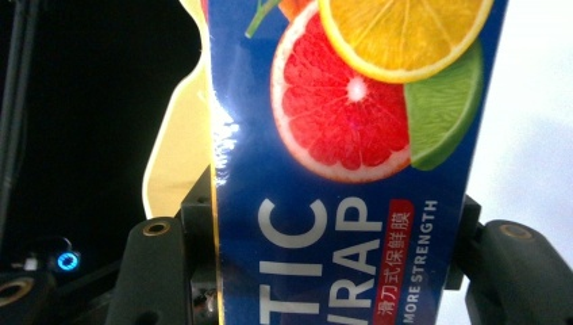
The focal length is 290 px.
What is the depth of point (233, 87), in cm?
6.0
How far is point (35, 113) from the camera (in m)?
0.819
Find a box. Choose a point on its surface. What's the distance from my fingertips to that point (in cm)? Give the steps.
Where the fingertips would meet: at (309, 179), depth ≈ 11.2 cm
Box: at (345, 142), depth ≈ 6.3 cm
Forward = object depth - fingertip depth = 6.3 - 11.2 = -4.9 cm
Right of the fingertips ≈ 0.4 cm
Down from the fingertips ≈ -1.1 cm
Straight-line distance = √(forward² + right² + down²) = √((-4.9)² + 0.4² + (-1.1)²) = 5.0 cm
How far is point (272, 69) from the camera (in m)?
0.059
